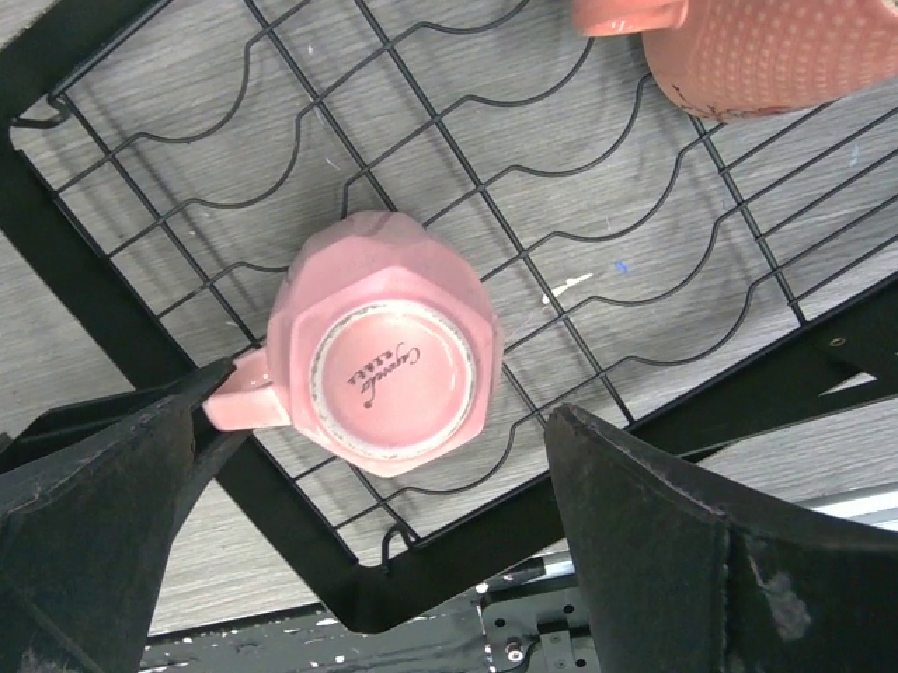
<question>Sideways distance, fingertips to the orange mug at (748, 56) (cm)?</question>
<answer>right: 12.1</answer>
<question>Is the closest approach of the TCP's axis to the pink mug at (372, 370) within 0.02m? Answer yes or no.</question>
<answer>yes</answer>
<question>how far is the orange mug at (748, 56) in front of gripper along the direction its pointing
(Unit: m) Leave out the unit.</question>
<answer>0.111</answer>
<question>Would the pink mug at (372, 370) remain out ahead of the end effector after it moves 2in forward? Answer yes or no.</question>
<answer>no</answer>
